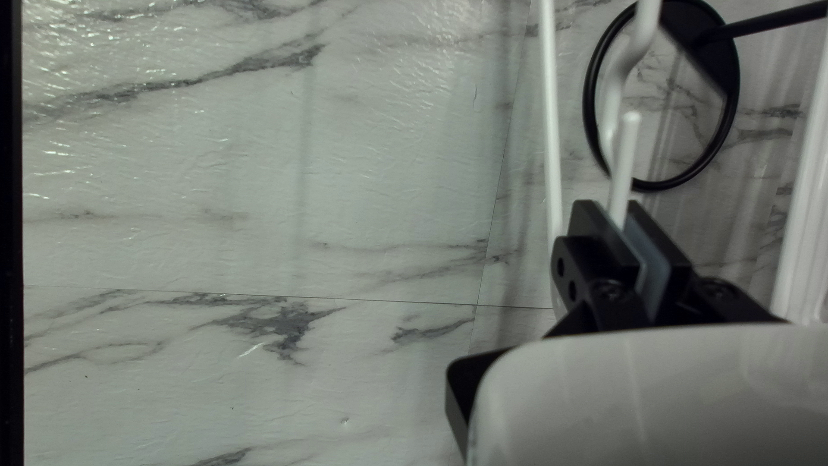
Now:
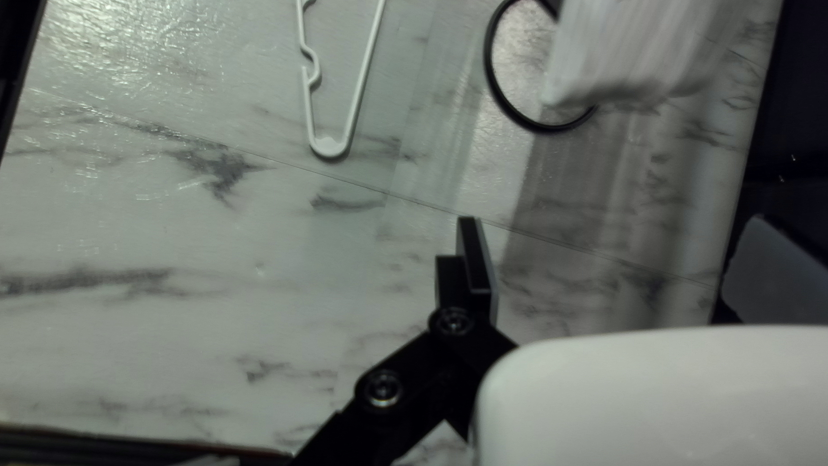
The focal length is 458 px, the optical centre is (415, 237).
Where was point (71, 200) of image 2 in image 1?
[114, 401]
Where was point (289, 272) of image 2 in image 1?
[372, 417]
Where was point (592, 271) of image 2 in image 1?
hidden
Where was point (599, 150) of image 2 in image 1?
[718, 194]
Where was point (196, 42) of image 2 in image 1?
[225, 177]
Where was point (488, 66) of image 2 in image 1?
[589, 124]
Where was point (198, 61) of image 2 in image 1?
[233, 203]
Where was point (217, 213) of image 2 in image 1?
[283, 374]
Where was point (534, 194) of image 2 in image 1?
hidden
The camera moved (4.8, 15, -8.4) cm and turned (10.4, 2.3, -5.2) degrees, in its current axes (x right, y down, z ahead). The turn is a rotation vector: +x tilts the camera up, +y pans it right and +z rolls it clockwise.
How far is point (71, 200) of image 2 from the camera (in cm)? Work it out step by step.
In image 1: (114, 401)
Lens distortion: small
With the camera's turn undone = (114, 401) rotated by (-10.4, -2.3, 5.2) degrees = (41, 476)
Disparity in y = 476 − 200 = 276 px
Pixels from centre = 476 − 237 = 239 px
Depth = (focal length × move down − pixels from centre × move ahead) ÷ disparity = (458 × 15 − 239 × (-8.4)) ÷ 276 = (6870 − (-2007.6)) ÷ 276 = 8877.6 ÷ 276 = 32.2 cm
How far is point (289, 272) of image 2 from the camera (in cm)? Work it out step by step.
In image 1: (372, 417)
Lens distortion: small
With the camera's turn undone = (372, 417) rotated by (-10.4, -2.3, 5.2) degrees = (327, 517)
Disparity in y = 517 − 272 = 245 px
Pixels from centre = 517 − 237 = 280 px
Depth = (focal length × move down − pixels from centre × move ahead) ÷ disparity = (458 × 15 − 280 × (-8.4)) ÷ 245 = (6870 − (-2352)) ÷ 245 = 9222 ÷ 245 = 37.6 cm
